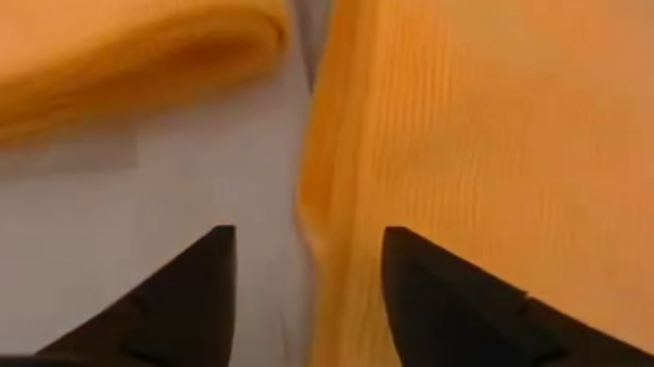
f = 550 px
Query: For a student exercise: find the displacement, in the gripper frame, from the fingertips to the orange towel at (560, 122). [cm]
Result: Move 6.3 centimeters to the right, 1.8 centimeters up and 3.7 centimeters forward.
